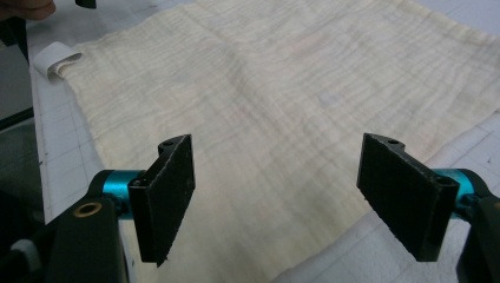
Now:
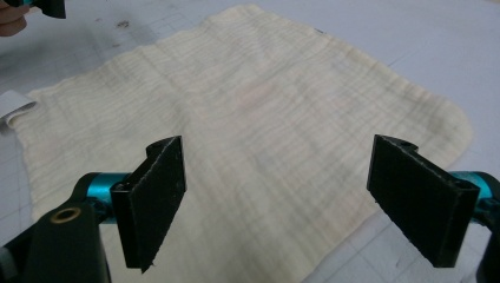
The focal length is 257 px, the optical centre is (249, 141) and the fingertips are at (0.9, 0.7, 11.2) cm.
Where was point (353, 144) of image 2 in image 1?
[416, 83]
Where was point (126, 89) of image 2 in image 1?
[172, 41]
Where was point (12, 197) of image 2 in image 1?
[70, 136]
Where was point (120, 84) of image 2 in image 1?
[165, 37]
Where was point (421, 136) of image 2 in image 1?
[490, 74]
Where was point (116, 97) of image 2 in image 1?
[162, 48]
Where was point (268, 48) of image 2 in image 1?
[313, 4]
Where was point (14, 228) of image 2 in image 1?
[78, 162]
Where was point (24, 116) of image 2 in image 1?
[71, 65]
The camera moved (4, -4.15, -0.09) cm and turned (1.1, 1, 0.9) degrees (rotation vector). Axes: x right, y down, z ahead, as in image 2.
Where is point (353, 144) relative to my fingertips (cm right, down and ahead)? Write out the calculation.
Same point in image 1: (416, 83)
Lens distortion: small
Corrected for the turn = (416, 83) rotated by (-1.1, -1, -0.9) degrees = (408, 86)
Parallax in y = 86 - 144 = -58 px
Pixels from centre = 86 - 141 = -55 px
Depth = (focal length * move down - pixels from centre * move ahead) / parallax = (257 * (-4.15) - (-55) * (-0.09)) / (-58) = (-1066.55 - 4.95) / (-58) = -1071.5 / (-58) = 18.5 cm
Right of the camera = (x - centre x) * depth / focal length = (353 - 249) * 18.5 / 257 = 7.5 cm
Down from the camera = (y - centre y) * depth / focal length = (144 - 141) * 18.5 / 257 = 0.2 cm
From the fingertips = (right, down, depth) - fingertips = (7.5, 0.2, 18.5) - (0.9, 0.7, 11.2) = (6.6, -0.5, 7.3) cm
Between the fingers? no
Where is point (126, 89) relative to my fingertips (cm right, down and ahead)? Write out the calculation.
Same point in image 1: (172, 41)
Lens distortion: small
Corrected for the turn = (172, 41) rotated by (-1.1, -1, -0.9) degrees = (166, 47)
Parallax in y = 47 - 89 = -42 px
Pixels from centre = 47 - 141 = -94 px
Depth = (focal length * move down - pixels from centre * move ahead) / parallax = (257 * (-4.15) - (-94) * (-0.09)) / (-42) = (-1066.55 - 8.46) / (-42) = -1075.01 / (-42) = 25.6 cm
Right of the camera = (x - centre x) * depth / focal length = (126 - 249) * 25.6 / 257 = -12.3 cm
Down from the camera = (y - centre y) * depth / focal length = (89 - 141) * 25.6 / 257 = -5.2 cm
From the fingertips = (right, down, depth) - fingertips = (-12.3, -5.2, 25.6) - (0.9, 0.7, 11.2) = (-13.2, -5.9, 14.4) cm
Between the fingers? no
